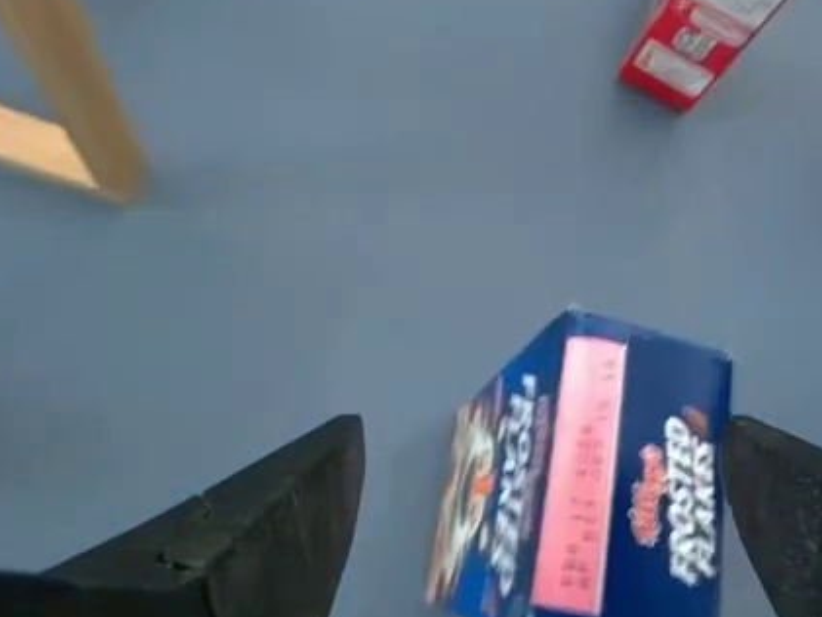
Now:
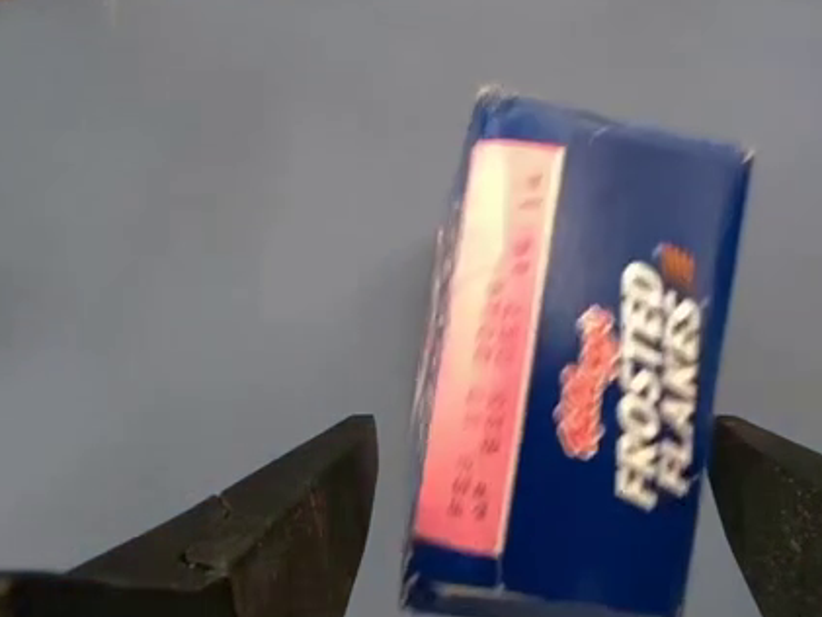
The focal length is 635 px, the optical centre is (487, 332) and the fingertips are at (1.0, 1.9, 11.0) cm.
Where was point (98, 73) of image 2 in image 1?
[194, 266]
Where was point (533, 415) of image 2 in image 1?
[615, 515]
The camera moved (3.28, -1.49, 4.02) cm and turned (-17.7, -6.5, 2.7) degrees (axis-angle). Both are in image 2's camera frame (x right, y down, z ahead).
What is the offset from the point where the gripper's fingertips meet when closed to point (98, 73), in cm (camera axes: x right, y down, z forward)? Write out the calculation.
Match in image 1: (194, 266)
Lens distortion: small
Without the rotation = (194, 266) rotated by (17.7, 6.5, -2.7) degrees = (251, 76)
Parallax in x = 251 - 98 = 153 px
Pixels from centre = 251 - 487 = -236 px
Depth = (focal length × move right - pixels from centre × move ahead) / parallax = (635 × 3.28 - (-236) × 4.02) / 153 = (2082.8 - (-948.72)) / 153 = 3031.52 / 153 = 19.8 cm
Right of the camera ≈ -12.3 cm
Down from the camera ≈ -8.2 cm
From the fingertips = (right, down, depth) - fingertips = (-12.3, -8.2, 19.8) - (1.0, 1.9, 11.0) = (-13.3, -10.1, 8.8) cm
Between the fingers? no
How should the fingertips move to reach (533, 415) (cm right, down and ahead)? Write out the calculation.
Match in image 1: (615, 515)
Lens distortion: small
Without the rotation = (615, 515) rotated by (17.7, 6.5, -2.7) degrees = (690, 308)
Parallax in x = 690 - 533 = 157 px
Pixels from centre = 690 - 487 = 203 px
Depth = (focal length × move right - pixels from centre × move ahead) / parallax = (635 × 3.28 - 203 × 4.02) / 157 = (2082.8 - 816.06) / 157 = 1266.74 / 157 = 8.1 cm
Right of the camera = (x - centre x) × depth / focal length = (533 - 487) × 8.1 / 635 = 0.6 cm
Down from the camera = (y - centre y) × depth / focal length = (415 - 332) × 8.1 / 635 = 1.1 cm
From the fingertips = (right, down, depth) - fingertips = (0.6, 1.1, 8.1) - (1.0, 1.9, 11.0) = (-0.4, -0.8, -2.9) cm
Between the fingers? maybe
